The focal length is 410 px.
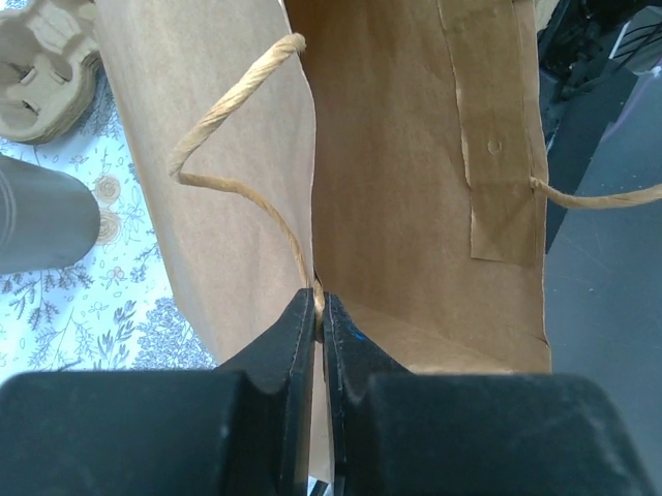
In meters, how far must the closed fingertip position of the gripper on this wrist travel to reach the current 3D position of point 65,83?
0.409

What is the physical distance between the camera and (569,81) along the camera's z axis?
46.8cm

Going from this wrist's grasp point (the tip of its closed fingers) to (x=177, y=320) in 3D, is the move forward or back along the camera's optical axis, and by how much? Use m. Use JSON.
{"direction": "forward", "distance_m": 0.293}

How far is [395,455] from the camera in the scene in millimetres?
30

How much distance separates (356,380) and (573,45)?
21.84 inches

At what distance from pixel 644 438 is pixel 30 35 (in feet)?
2.654

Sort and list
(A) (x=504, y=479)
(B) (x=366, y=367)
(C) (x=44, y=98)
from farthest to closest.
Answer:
(C) (x=44, y=98) > (B) (x=366, y=367) > (A) (x=504, y=479)

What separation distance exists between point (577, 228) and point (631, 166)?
0.337 ft

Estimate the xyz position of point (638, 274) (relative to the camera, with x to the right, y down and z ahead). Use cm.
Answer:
(38.6, 2.8, 49.0)

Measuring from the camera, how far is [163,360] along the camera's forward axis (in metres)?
0.443

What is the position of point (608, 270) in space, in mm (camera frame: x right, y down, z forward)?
(346, 22, 486)

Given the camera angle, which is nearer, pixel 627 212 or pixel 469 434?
pixel 469 434

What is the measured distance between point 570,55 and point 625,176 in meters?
0.159

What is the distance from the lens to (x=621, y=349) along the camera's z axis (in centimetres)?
49.0

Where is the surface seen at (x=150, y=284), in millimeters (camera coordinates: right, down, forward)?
(-187, 36, 439)

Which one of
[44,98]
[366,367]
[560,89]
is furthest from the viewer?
[560,89]

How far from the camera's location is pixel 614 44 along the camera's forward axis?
47.9 centimetres

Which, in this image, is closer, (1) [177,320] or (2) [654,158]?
(1) [177,320]

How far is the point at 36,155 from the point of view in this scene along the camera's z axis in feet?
1.398

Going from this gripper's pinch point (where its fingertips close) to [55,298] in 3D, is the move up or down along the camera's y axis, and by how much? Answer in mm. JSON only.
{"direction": "down", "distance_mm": 32}

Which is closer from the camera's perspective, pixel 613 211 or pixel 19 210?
pixel 19 210

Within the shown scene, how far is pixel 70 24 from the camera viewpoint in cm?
36.5

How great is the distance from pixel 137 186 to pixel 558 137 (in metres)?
0.485

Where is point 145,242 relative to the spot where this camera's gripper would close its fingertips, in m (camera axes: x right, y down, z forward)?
(-0.191, -0.028, 0.288)

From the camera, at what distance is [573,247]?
48.1 cm

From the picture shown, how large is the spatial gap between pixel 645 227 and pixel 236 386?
1.993 ft

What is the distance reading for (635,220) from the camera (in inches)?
19.23
